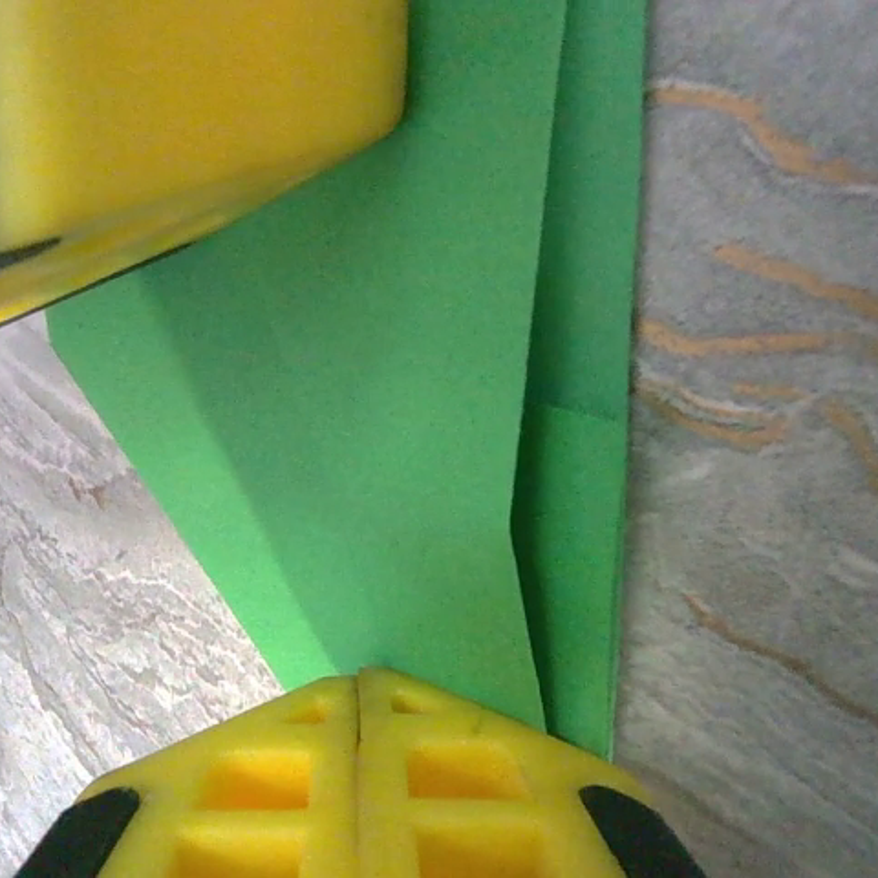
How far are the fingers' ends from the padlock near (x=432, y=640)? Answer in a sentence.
There isn't a padlock in this view.
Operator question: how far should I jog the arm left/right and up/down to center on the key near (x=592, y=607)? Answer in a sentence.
I can't find the key in this picture.
I want to know the distance between the gripper fingertips and the paper near (x=368, y=366). Tell me briefly.
My estimate: 5cm.
